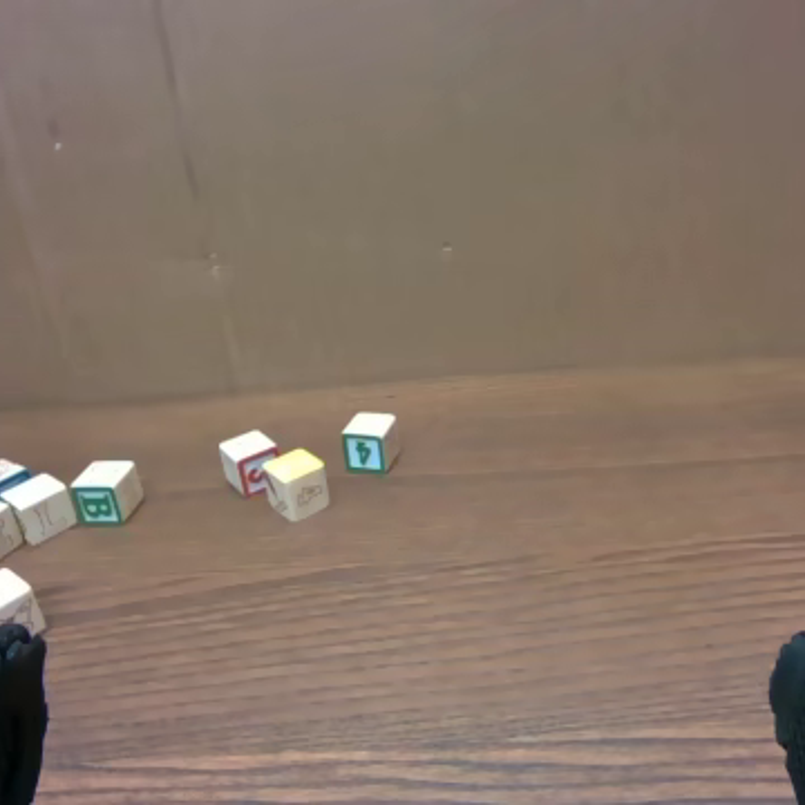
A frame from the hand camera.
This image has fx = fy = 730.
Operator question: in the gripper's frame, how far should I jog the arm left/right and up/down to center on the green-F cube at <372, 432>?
39 mm to the left / 150 mm down
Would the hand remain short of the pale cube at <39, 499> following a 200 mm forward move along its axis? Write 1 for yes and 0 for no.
1
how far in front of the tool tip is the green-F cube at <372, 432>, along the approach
359 mm
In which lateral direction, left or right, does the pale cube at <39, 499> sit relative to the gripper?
left
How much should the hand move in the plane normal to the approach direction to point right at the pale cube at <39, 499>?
242 mm to the left / 170 mm down
